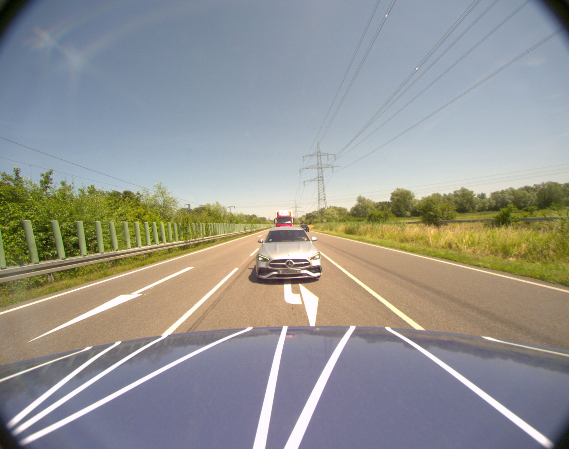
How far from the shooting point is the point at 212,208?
1336 inches

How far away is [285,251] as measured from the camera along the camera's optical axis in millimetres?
5604

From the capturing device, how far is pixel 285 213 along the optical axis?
92.5ft

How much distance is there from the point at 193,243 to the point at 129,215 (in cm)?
428

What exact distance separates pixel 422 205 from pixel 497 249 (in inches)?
693

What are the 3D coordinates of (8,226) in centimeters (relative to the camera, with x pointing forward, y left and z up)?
(710, 984, 2)

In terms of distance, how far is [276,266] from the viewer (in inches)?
194

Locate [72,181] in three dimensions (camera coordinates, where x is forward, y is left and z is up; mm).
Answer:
(8380, 8926, 1892)

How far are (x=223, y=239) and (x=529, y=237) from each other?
74.7 feet

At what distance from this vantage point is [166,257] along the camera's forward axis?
10.9 meters

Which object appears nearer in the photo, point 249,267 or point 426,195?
point 249,267

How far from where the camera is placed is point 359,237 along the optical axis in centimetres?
1874

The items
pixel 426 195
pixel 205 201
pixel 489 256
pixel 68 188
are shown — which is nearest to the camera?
pixel 489 256

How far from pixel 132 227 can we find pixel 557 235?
688 inches

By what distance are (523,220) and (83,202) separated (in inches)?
1036

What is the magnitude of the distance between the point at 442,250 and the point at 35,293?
15525 mm

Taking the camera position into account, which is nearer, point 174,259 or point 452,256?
point 452,256

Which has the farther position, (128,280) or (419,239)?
(419,239)

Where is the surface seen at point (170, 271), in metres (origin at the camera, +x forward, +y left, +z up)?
(7.84, 4.53, -1.76)

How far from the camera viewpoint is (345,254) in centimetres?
1029

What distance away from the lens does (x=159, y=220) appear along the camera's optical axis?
15808mm

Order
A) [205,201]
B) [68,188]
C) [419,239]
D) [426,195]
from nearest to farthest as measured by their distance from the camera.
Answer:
[68,188] < [419,239] < [426,195] < [205,201]

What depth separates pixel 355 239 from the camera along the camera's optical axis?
694 inches
